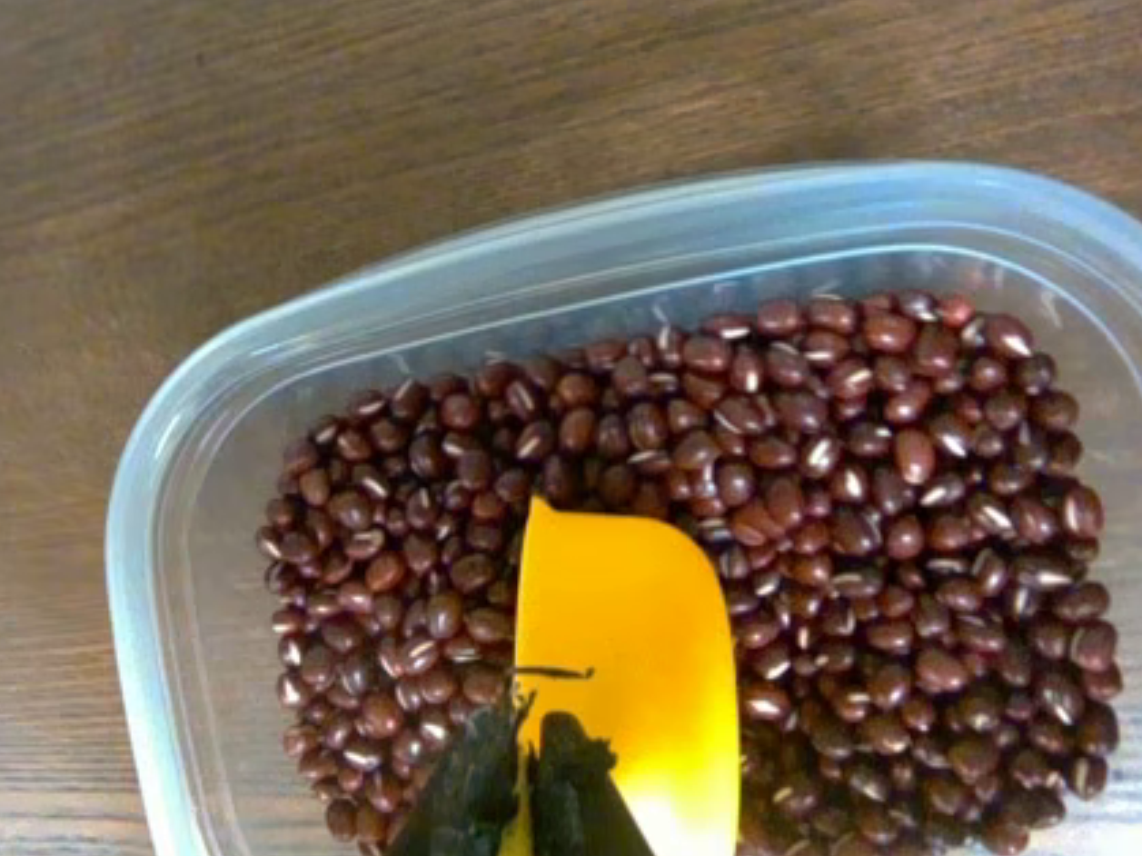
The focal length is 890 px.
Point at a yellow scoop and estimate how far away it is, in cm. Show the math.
Position in the image: (622, 612)
Opposite edges: (535, 706), (737, 706)
Apparent size = 737 - 535 = 202 px
True size ≈ 2.8 cm
Depth = focal length * true size / apparent size = 890 * 2.8 / 202 = 12.3 cm
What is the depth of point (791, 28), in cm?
18.1
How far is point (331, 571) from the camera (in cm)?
15.5
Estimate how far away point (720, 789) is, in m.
0.11
